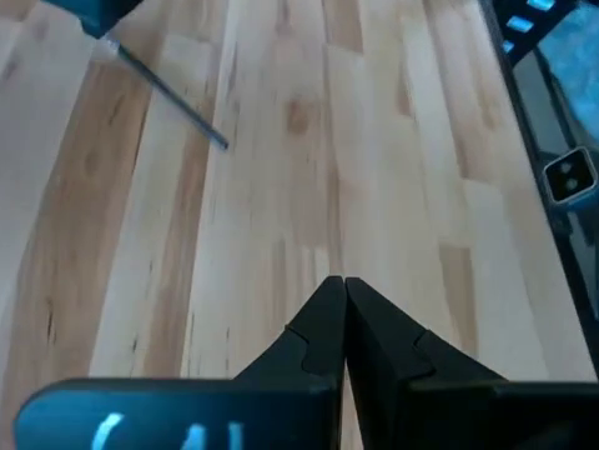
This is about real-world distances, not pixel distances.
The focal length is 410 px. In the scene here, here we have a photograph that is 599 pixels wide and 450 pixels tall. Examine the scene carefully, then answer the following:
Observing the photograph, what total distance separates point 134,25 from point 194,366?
0.835 feet

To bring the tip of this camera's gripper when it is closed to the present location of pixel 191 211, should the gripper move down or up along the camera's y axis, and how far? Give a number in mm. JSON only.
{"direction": "up", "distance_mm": 28}

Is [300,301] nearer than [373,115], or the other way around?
[300,301]

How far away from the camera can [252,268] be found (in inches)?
10.01

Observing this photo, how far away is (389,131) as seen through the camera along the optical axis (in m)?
0.35

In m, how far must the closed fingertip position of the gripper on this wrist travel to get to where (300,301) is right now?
0.15

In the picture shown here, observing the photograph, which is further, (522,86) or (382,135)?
(522,86)

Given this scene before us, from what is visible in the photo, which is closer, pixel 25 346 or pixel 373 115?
pixel 25 346

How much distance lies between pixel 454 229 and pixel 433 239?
0.086 feet

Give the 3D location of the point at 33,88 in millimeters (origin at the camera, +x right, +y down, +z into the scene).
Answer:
(-168, -86, 260)

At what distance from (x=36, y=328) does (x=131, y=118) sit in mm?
142

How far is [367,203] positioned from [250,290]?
0.12 m

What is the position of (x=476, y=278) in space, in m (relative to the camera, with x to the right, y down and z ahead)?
(0.139, 0.042, 0.311)

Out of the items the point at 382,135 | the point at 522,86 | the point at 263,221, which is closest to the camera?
the point at 263,221

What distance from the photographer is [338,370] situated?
0.197ft

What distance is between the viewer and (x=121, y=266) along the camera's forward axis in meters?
0.23

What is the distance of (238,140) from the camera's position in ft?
0.97

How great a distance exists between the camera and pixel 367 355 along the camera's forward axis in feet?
0.26

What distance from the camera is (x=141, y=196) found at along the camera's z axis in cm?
25.1

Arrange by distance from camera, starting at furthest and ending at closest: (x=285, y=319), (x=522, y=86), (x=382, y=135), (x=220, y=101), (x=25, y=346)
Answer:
(x=522, y=86)
(x=382, y=135)
(x=220, y=101)
(x=285, y=319)
(x=25, y=346)

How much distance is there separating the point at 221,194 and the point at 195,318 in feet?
0.28

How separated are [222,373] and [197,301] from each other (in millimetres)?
42

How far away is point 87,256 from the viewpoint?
0.739 feet

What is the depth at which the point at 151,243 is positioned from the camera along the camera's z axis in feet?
0.79

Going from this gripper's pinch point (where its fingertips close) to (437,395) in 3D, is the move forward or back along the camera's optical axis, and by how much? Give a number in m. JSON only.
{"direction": "back", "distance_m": 0.059}

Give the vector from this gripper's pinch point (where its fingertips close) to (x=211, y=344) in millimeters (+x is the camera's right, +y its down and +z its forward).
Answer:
(-62, 46, 117)

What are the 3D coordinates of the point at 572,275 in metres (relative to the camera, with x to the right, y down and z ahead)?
(0.241, 0.045, 0.346)
